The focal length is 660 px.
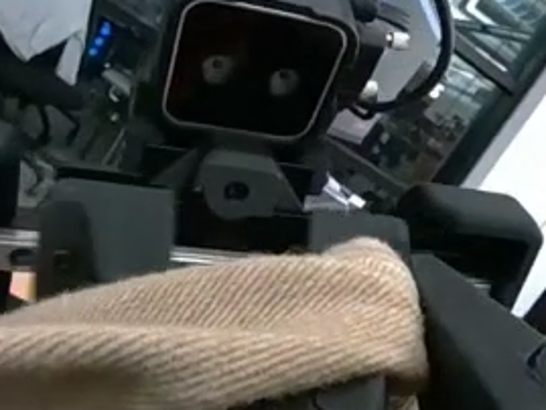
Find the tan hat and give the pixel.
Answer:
[197,339]

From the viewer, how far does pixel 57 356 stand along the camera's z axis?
7.0 cm

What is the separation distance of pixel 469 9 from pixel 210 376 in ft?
12.248

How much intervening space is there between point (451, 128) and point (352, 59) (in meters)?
3.707

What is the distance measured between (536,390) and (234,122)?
0.463ft

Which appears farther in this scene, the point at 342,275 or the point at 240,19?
the point at 240,19

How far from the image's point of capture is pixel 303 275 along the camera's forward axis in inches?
3.32

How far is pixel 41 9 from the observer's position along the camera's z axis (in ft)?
10.215

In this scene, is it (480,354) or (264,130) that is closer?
(480,354)

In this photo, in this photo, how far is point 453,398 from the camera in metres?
0.071

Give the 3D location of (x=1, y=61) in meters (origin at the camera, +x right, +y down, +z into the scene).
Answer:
(-1.267, -0.672, 3.128)

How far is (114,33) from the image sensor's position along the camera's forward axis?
11.299 ft

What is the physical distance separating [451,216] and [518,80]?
12.048 feet

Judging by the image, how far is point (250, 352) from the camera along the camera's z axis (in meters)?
0.070

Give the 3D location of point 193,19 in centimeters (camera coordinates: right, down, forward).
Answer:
(-2.0, -4.8, 16.8)

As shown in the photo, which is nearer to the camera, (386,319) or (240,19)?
(386,319)

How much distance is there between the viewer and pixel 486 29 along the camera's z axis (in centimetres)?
349.3

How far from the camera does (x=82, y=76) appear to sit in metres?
3.468
